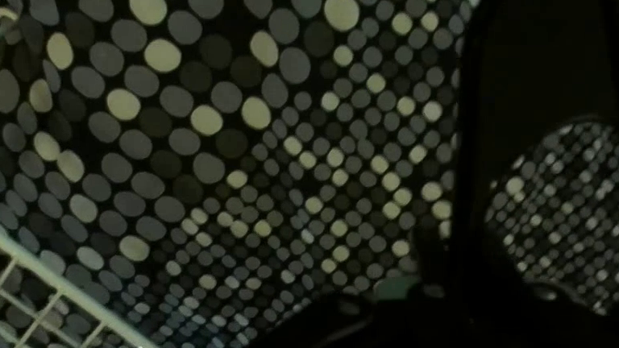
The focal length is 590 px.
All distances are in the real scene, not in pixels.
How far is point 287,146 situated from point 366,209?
72 mm

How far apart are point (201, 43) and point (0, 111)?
171 mm

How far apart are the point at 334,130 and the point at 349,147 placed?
16 millimetres

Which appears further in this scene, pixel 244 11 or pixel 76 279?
pixel 76 279

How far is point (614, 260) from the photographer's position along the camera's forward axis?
0.43 meters

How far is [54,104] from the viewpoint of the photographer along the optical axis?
1.408ft

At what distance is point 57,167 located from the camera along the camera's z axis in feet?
1.46

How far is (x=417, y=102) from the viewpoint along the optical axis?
0.40 meters

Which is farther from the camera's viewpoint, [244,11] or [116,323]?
[244,11]

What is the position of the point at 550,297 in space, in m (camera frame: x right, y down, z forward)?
(0.051, 0.026, 0.122)

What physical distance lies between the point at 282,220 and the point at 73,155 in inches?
6.14

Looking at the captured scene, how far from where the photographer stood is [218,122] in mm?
417

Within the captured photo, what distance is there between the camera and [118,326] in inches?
12.26

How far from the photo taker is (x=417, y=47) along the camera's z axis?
0.39 metres

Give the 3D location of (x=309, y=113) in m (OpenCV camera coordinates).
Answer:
(0.000, -0.041, 0.406)

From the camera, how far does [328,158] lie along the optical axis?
0.41m

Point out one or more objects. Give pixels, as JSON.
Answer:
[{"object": "rack", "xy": [41, 275]}]

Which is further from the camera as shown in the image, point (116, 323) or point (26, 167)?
point (26, 167)
